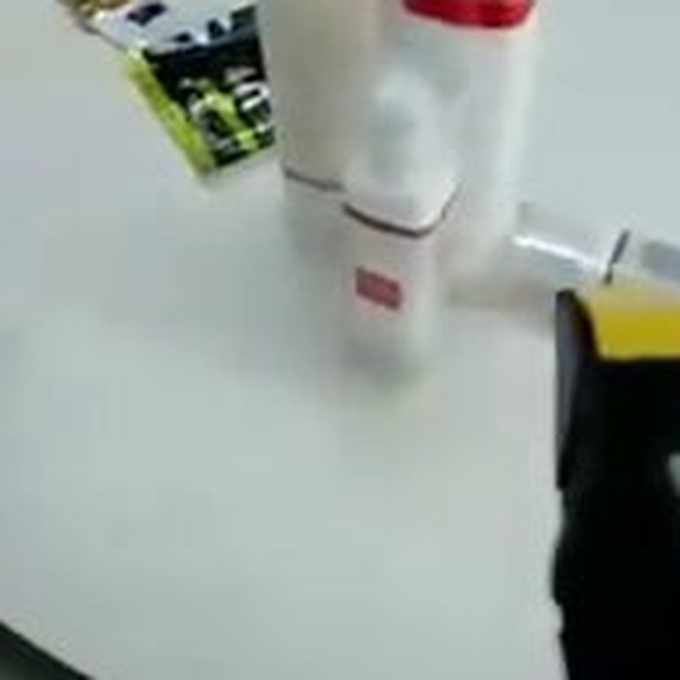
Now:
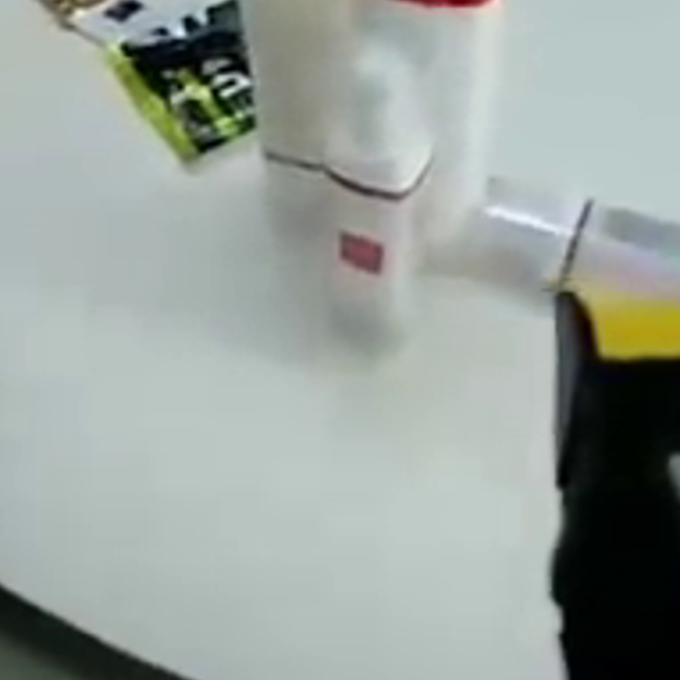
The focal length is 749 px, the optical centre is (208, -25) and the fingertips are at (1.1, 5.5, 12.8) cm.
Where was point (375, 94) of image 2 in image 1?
[397, 123]
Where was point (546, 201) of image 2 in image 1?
[579, 230]
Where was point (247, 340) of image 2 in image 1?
[261, 364]
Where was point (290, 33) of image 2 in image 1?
[311, 42]
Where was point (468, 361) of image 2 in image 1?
[491, 397]
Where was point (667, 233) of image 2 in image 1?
out of view
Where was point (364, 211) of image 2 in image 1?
[383, 248]
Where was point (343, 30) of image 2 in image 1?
[367, 43]
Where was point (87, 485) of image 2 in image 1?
[89, 514]
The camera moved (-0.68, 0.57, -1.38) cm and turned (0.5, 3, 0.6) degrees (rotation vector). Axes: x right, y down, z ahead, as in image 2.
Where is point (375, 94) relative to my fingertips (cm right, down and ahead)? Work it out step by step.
In image 1: (397, 123)
Lens distortion: small
Without the rotation = (397, 123) rotated by (-0.5, -3, -0.6) degrees = (358, 126)
Parallax in y = 126 - 94 = 32 px
Pixels from centre = 126 - (-25) = 151 px
Depth = (focal length * move down - pixels from centre * move ahead) / parallax = (749 * 0.57 - 151 * (-1.38)) / 32 = (426.93 - (-208.38)) / 32 = 635.31 / 32 = 19.9 cm
Right of the camera = (x - centre x) * depth / focal length = (375 - 208) * 19.9 / 749 = 4.4 cm
Down from the camera = (y - centre y) * depth / focal length = (94 - (-25)) * 19.9 / 749 = 3.2 cm
From the fingertips = (right, down, depth) - fingertips = (4.4, 3.2, 19.9) - (1.1, 5.5, 12.8) = (3.3, -2.3, 7.1) cm
Between the fingers? no
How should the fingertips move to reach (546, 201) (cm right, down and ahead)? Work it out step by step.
In image 1: (579, 230)
Lens distortion: too large to triangulate
Depth ~ 25.7 cm
Right of the camera ~ 13.0 cm
Down from the camera ~ 8.7 cm
From the fingertips = (right, down, depth) - fingertips = (13.0, 8.7, 25.7) - (1.1, 5.5, 12.8) = (11.9, 3.2, 12.9) cm
Between the fingers? no
